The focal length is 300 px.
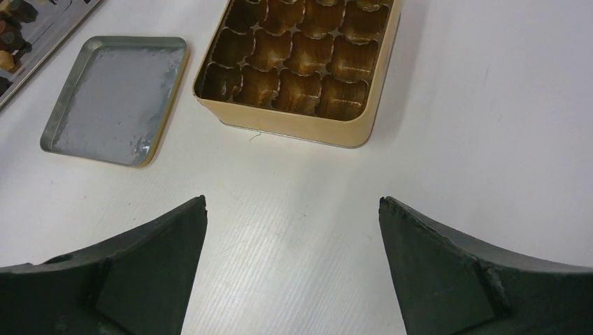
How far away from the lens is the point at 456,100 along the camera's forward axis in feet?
0.965

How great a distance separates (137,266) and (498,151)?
0.977 feet

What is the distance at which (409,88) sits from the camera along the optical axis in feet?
1.015

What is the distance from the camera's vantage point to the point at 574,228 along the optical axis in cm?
24.0

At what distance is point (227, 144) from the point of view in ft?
1.129

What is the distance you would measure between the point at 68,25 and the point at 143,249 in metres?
0.567

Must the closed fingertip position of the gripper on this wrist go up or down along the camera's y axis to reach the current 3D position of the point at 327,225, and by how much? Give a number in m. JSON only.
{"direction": "down", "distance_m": 0.037}

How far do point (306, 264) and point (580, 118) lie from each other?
27.4cm

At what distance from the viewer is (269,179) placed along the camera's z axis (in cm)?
31.9

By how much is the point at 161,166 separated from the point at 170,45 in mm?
175

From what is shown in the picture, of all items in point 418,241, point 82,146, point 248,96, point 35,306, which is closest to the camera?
point 35,306

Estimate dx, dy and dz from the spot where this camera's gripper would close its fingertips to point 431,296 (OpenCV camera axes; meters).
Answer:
(0.044, 0.023, -0.057)

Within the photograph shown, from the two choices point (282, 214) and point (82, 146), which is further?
point (82, 146)

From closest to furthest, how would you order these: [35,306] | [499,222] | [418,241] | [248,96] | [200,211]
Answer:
[35,306] → [418,241] → [200,211] → [499,222] → [248,96]

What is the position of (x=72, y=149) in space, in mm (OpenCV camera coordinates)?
(-298, -25, 401)

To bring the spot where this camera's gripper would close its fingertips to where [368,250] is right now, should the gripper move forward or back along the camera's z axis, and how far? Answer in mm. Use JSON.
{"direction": "forward", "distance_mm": 124}

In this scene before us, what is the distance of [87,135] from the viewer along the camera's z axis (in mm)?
401

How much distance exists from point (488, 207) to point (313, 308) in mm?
177

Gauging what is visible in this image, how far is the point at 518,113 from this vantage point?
10.87 inches

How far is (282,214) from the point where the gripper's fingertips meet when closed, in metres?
0.158

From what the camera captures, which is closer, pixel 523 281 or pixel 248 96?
pixel 523 281

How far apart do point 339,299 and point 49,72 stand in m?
0.534

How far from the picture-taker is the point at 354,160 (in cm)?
30.2

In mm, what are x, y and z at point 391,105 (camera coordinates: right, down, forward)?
(99, -65, 309)

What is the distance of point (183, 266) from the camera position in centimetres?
11.6

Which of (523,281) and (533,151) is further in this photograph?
(533,151)

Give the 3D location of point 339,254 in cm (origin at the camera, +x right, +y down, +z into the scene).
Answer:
(4.1, 7.9, 27.9)
